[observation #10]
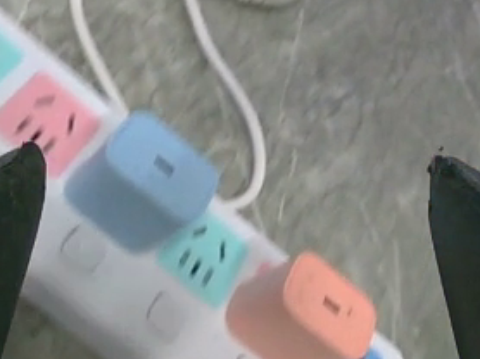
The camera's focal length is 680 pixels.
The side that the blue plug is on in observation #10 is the left.
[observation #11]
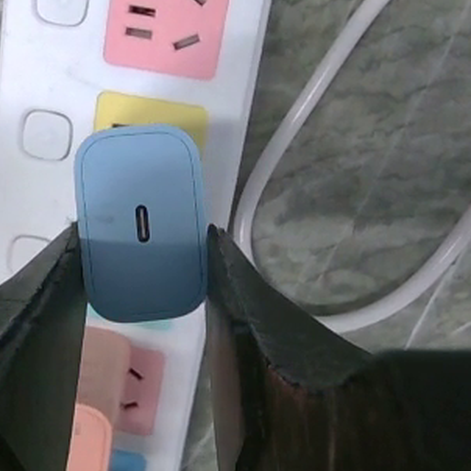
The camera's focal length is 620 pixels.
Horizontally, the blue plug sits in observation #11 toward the left.
